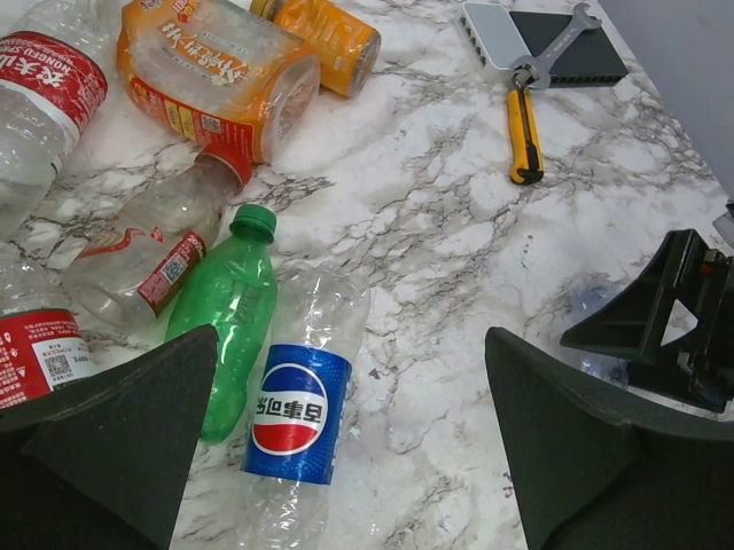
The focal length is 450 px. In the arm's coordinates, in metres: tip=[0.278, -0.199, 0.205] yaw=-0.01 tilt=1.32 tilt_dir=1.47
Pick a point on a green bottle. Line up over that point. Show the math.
Green bottle: pixel (231, 291)
Where the gripper would land: (282, 402)
Error right in the image ~ -0.038 m
Error up in the image ~ 0.065 m
Image right, in the arm's axes = (cos(yaw), sin(yaw)) = (cos(-0.01), sin(-0.01)) = (1.000, -0.010)
Image up, in the arm's axes = (-sin(yaw), cos(yaw)) = (0.010, 1.000)
Move = error right * image right + error up * image up = -0.038 * (1.000, -0.010) + 0.065 * (0.010, 1.000) = (-0.037, 0.065) m
Goal = tip + move = (0.278, -0.199) + (-0.037, 0.065) = (0.241, -0.134) m
Length of the move = sqrt((-0.037)**2 + 0.065**2) = 0.075 m
Lined up already (within 0.02 m)? 0.075 >= 0.02, so no
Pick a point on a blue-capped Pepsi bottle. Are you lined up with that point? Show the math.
Blue-capped Pepsi bottle: pixel (322, 308)
Where the gripper would land: (282, 402)
Error right in the image ~ 0.022 m
Error up in the image ~ 0.064 m
Image right, in the arm's axes = (cos(yaw), sin(yaw)) = (cos(-0.01), sin(-0.01)) = (1.000, -0.010)
Image up, in the arm's axes = (-sin(yaw), cos(yaw)) = (0.010, 1.000)
Move = error right * image right + error up * image up = 0.022 * (1.000, -0.010) + 0.064 * (0.010, 1.000) = (0.023, 0.064) m
Goal = tip + move = (0.278, -0.199) + (0.023, 0.064) = (0.301, -0.135) m
Length of the move = sqrt(0.023**2 + 0.064**2) = 0.068 m
Lined up (within 0.02 m)? 0.068 >= 0.02, so no
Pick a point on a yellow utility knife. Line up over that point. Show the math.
Yellow utility knife: pixel (525, 172)
Where the gripper would land: (282, 402)
Error right in the image ~ 0.235 m
Error up in the image ~ 0.253 m
Image right, in the arm's axes = (cos(yaw), sin(yaw)) = (cos(-0.01), sin(-0.01)) = (1.000, -0.010)
Image up, in the arm's axes = (-sin(yaw), cos(yaw)) = (0.010, 1.000)
Move = error right * image right + error up * image up = 0.235 * (1.000, -0.010) + 0.253 * (0.010, 1.000) = (0.238, 0.251) m
Goal = tip + move = (0.278, -0.199) + (0.238, 0.251) = (0.516, 0.052) m
Length of the move = sqrt(0.238**2 + 0.251**2) = 0.346 m
Lined up already (within 0.02 m)? 0.346 >= 0.02, so no
